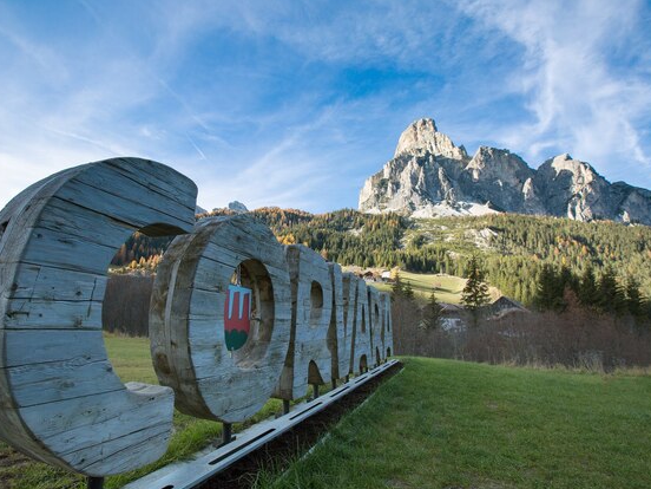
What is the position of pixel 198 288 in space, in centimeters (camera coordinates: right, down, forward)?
(-96, 34, 278)

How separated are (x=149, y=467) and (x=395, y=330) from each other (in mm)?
34006

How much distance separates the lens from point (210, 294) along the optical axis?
2.91m

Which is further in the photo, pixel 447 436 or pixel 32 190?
pixel 447 436

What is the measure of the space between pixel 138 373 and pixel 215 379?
9.10 metres

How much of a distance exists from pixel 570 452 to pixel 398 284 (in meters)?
47.2

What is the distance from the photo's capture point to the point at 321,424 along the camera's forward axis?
4818 mm

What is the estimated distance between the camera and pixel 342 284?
22.2ft

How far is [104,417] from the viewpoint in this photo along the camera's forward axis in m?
1.99

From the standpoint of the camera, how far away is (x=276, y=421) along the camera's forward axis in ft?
13.4

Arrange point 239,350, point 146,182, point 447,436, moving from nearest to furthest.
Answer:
point 146,182 < point 239,350 < point 447,436

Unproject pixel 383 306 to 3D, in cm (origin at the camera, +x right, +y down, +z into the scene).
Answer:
(174, 187, 1110)

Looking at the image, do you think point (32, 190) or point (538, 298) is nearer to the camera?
point (32, 190)

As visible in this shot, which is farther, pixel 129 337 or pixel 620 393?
pixel 129 337

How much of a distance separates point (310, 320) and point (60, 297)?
3.83 meters

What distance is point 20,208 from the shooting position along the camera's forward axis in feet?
6.07

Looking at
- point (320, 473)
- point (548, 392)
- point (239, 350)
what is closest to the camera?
point (320, 473)

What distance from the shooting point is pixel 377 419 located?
5472mm

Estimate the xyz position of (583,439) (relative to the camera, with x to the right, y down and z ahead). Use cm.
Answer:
(359, 273, 521)

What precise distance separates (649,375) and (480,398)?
1399cm

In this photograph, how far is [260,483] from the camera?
9.35ft

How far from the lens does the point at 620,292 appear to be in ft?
143

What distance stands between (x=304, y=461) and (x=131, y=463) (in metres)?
1.73
